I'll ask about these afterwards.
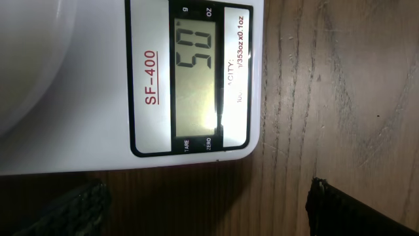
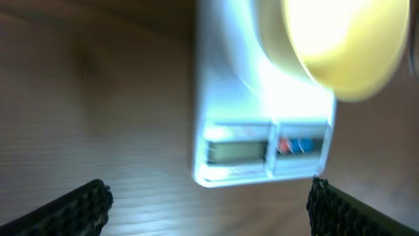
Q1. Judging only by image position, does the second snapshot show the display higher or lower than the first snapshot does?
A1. lower

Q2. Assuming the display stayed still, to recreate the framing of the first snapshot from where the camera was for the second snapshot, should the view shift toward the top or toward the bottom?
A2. toward the bottom

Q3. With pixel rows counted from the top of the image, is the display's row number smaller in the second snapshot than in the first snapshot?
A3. no

